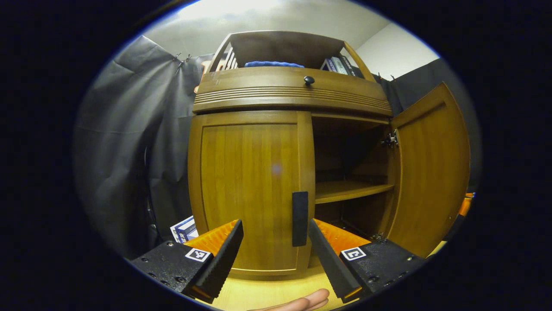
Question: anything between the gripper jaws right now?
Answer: No, the gripper isn't holding anything.

Question: Can you tell how far the spot at <207, 131> is from the camera (m)? Leave out the unit.
Answer: 0.264

Question: how about the spot seen at <351, 189>, is it farther than 0.1 m from the camera
Answer: Yes

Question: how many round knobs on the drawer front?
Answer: Just one

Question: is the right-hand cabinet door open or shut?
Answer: The right-hand door is open.

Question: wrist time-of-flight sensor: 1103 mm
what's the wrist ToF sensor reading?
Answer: 1103 mm

